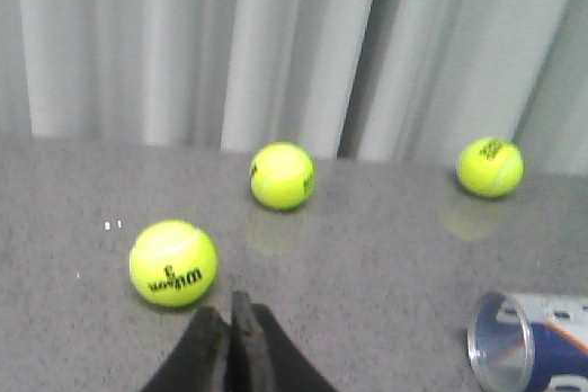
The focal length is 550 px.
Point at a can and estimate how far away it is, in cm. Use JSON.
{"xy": [526, 337], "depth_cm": 35.7}
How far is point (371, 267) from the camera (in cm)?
51.3
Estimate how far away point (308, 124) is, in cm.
68.3
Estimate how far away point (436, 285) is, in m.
0.499
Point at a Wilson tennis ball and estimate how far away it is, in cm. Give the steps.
Location: (491, 162)
Edge pixels: (490, 137), (490, 197)
Span in the image = 197 - 137 = 60 px
Physical span ~ 6.7 cm
Depth = focal length * physical span / span in the image = 550 * 6.7 / 60 = 61.4 cm
